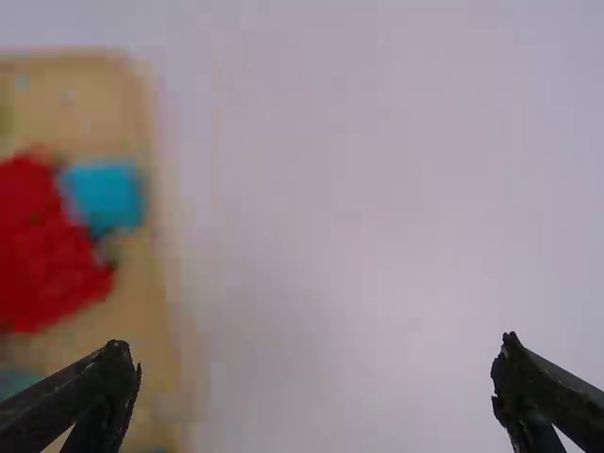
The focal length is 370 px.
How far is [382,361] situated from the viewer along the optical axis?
0.758 ft

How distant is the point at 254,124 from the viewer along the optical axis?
9.91 inches

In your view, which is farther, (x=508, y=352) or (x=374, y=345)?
(x=374, y=345)

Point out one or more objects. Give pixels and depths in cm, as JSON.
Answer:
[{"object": "blue block", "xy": [104, 197], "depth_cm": 21.1}]

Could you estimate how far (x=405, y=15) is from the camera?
0.919 ft

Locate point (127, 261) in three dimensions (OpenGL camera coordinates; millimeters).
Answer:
(-111, -19, -224)

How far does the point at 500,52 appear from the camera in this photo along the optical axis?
28.2cm

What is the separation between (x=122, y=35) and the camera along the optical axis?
0.255 metres

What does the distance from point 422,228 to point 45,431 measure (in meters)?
0.225

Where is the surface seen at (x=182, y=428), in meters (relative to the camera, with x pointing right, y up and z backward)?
(-0.074, -0.116, -0.213)

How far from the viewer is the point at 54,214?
0.201 metres

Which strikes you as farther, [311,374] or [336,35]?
[336,35]

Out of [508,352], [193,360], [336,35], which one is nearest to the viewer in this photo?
[508,352]

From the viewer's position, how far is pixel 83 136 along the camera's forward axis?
0.772ft

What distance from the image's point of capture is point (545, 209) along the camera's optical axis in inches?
10.29

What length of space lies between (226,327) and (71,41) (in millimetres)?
222
